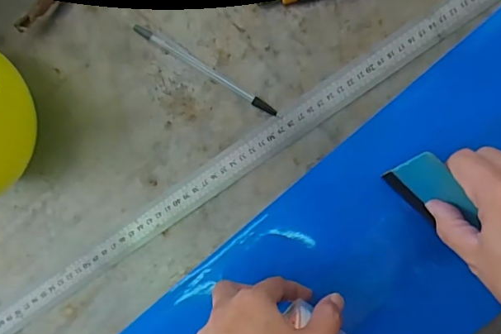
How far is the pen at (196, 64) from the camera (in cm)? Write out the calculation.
Opposite edges: (134, 25), (276, 112)
Physical span across the line of sight ≈ 14.1 cm
Span in pixels = √((276 − 134)² + (112 − 25)²) = 167 px
Focal length ≈ 490 px
Distance from the camera = focal length × physical span / span in pixels = 490 × 14.1 / 167 = 41.4 cm
